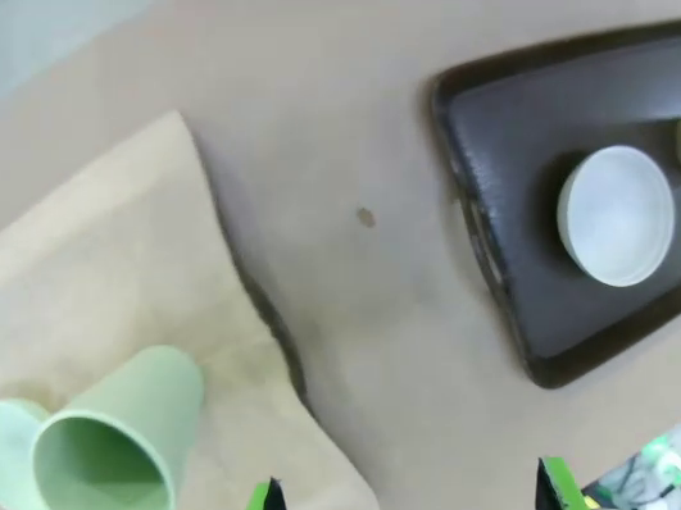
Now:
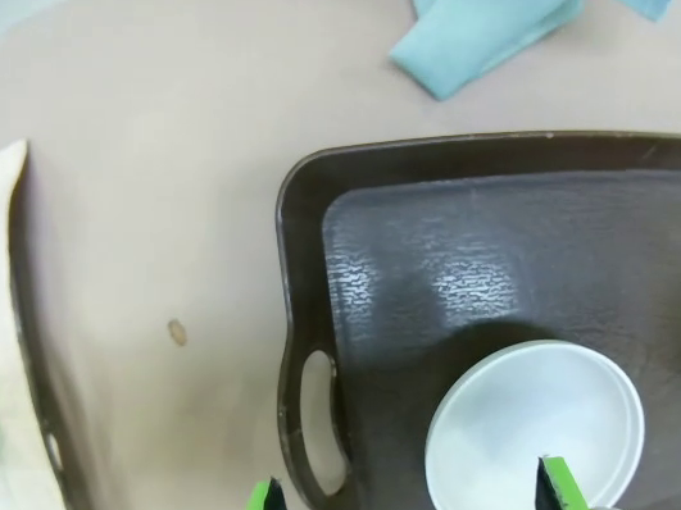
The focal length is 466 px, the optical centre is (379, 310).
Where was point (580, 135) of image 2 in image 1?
[581, 35]
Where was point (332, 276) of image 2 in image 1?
[463, 150]
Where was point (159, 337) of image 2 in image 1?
[352, 226]
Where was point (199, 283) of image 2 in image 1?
[374, 176]
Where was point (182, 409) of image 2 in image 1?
[380, 273]
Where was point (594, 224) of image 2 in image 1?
[598, 87]
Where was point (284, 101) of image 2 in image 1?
[398, 45]
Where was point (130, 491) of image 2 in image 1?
[344, 365]
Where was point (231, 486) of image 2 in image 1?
[426, 322]
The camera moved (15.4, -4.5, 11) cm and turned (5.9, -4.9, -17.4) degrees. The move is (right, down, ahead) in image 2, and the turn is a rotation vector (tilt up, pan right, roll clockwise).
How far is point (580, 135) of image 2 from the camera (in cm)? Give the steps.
Match in image 1: (581, 35)
Lens distortion: too large to triangulate
Depth by eye ≈ 21.3 cm
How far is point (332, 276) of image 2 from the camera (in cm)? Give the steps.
Match in image 1: (463, 150)
Lens distortion: too large to triangulate
Depth by eye ≈ 24.7 cm
